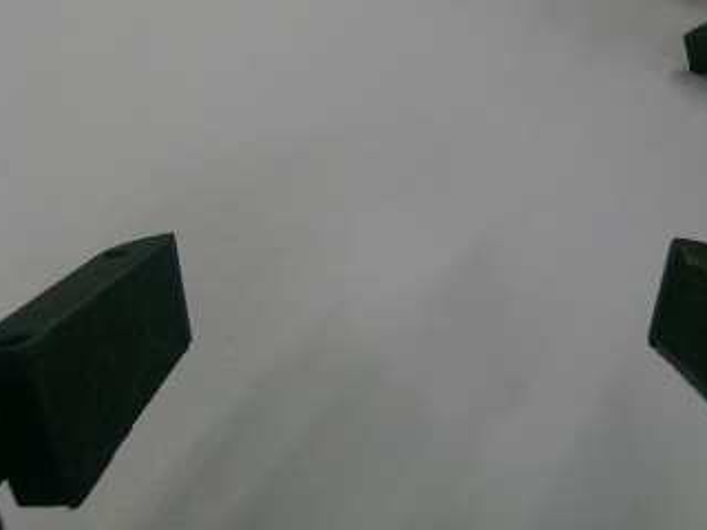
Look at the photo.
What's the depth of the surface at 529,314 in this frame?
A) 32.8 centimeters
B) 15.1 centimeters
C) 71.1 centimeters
B
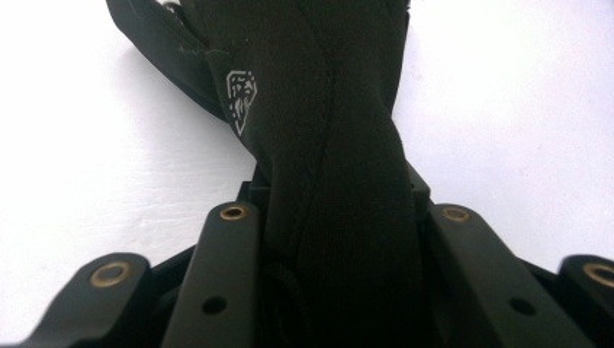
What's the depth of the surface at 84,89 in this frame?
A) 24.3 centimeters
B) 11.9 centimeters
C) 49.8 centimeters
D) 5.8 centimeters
B
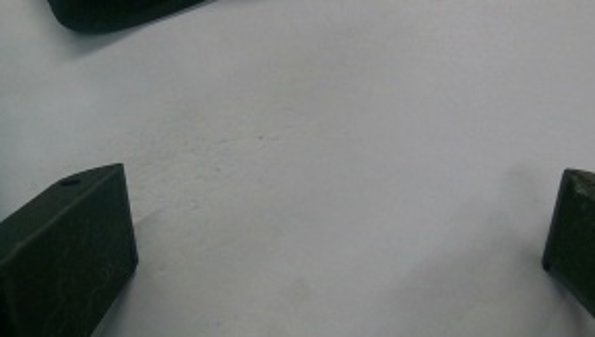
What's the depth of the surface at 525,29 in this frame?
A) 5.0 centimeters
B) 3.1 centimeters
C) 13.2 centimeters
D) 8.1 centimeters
C
